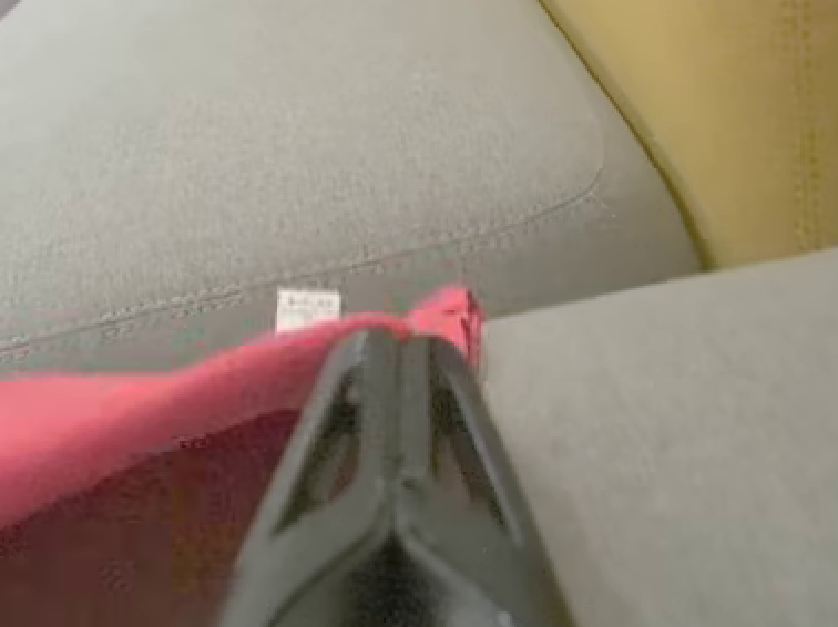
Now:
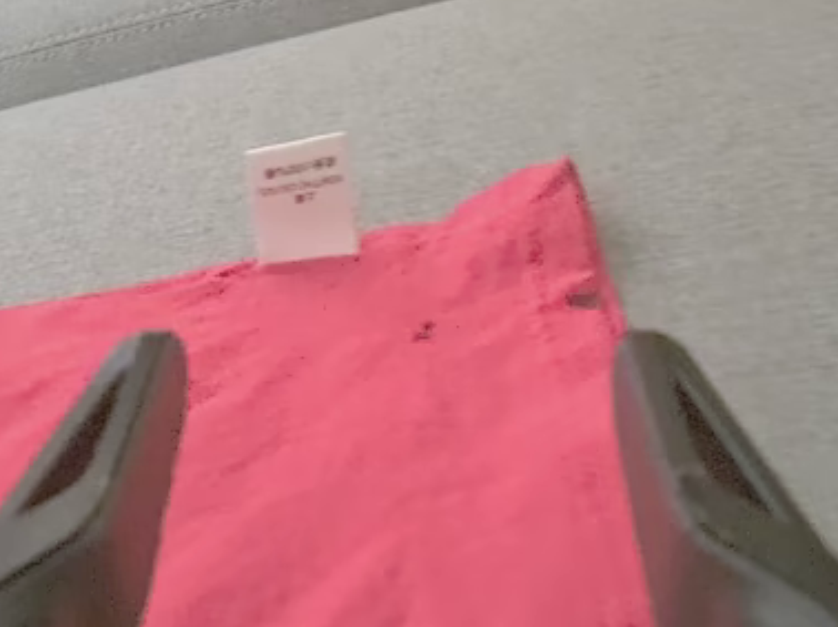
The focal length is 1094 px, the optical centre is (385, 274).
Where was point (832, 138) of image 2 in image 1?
out of view
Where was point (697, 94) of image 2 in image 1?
out of view
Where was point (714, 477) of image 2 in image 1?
on the gripper
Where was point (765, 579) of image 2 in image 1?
on the gripper
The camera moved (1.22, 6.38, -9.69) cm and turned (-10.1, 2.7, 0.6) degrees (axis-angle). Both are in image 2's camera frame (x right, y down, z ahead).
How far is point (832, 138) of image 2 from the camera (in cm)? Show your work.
Same point in image 1: out of view, so can't triangulate
Depth by eye ~ 29.2 cm
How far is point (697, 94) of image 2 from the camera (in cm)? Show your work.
Same point in image 1: out of view, so can't triangulate
Depth by eye ~ 32.2 cm
